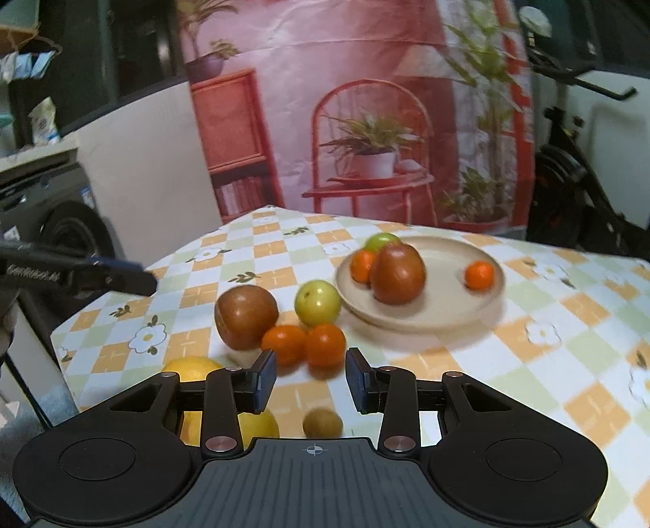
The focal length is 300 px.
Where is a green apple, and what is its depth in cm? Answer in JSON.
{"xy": [316, 302], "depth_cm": 28.6}
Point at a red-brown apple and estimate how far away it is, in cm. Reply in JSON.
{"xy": [245, 310], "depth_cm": 26.1}
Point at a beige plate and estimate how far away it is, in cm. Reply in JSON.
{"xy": [442, 308], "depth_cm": 29.4}
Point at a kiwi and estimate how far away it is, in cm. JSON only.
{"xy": [322, 422], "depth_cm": 18.5}
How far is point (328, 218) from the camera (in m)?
0.601
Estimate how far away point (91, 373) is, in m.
0.285
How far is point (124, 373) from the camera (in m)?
0.282
